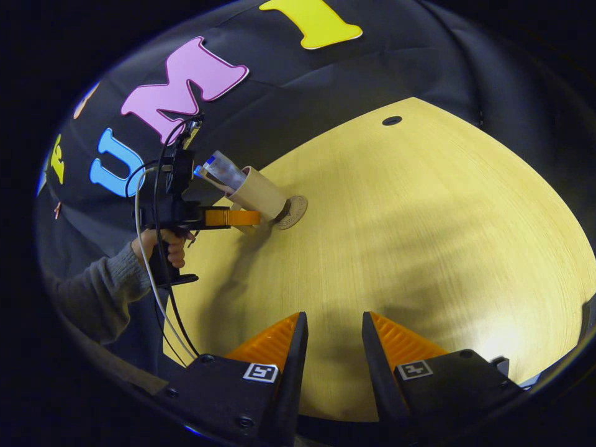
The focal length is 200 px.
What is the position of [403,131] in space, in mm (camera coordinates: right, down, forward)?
(225, -237, 353)

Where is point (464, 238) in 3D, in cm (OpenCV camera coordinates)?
(19.6, 1.9, 17.5)

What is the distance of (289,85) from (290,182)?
32.2 cm

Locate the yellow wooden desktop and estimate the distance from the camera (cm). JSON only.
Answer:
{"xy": [428, 235], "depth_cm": 21.1}

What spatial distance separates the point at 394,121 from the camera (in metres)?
0.395

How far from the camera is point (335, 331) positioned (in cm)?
21.6

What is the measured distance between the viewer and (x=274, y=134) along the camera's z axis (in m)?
0.574

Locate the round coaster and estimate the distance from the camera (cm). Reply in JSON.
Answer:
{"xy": [296, 208], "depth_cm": 42.3}

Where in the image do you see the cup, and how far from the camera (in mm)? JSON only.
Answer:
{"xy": [257, 192], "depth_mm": 375}

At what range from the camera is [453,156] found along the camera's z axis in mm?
240

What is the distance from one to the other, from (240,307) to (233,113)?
56.9 centimetres

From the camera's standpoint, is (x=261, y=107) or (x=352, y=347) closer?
(x=352, y=347)

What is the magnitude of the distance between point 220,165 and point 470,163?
42.7cm

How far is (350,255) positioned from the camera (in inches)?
10.78

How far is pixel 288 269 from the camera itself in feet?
1.106

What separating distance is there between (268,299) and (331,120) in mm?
576

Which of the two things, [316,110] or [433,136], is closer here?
[433,136]

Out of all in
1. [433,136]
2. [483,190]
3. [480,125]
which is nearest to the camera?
[483,190]

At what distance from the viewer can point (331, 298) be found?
0.823ft

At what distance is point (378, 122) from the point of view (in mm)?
437
